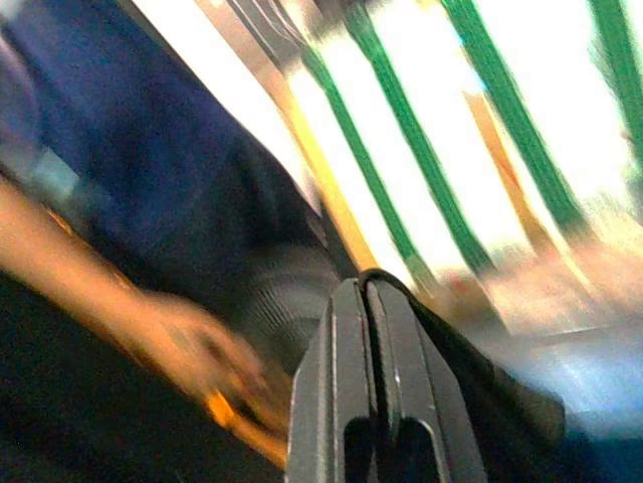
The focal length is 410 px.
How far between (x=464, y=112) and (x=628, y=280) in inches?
4.47

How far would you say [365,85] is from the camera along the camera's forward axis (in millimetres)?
234

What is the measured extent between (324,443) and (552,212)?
188 millimetres

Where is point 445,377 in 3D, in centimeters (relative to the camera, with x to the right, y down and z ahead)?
(2.2, 2.6, 7.4)

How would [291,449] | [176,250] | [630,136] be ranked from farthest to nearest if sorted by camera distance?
[176,250] > [630,136] > [291,449]

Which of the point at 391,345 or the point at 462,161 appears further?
the point at 462,161

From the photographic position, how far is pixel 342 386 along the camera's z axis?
7.0 centimetres

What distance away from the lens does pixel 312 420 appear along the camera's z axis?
0.066 metres

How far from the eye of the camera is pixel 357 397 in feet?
0.224

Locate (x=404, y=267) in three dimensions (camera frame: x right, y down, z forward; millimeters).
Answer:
(52, 19, 256)

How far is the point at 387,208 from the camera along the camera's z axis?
0.250 metres

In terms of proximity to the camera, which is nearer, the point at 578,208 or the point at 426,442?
the point at 426,442

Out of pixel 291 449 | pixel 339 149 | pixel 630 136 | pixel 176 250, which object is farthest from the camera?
pixel 176 250

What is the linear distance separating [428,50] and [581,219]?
115 mm

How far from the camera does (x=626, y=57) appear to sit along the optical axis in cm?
17.4

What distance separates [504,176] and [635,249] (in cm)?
6.7

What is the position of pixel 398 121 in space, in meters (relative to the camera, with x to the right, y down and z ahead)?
(0.043, -0.066, 0.230)

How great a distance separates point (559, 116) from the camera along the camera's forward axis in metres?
0.192

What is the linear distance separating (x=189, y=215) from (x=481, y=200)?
1.440 feet

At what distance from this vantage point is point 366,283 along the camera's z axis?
9.8cm

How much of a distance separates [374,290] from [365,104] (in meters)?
0.171

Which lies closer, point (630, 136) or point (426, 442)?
point (426, 442)

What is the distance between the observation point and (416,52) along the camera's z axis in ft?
0.704
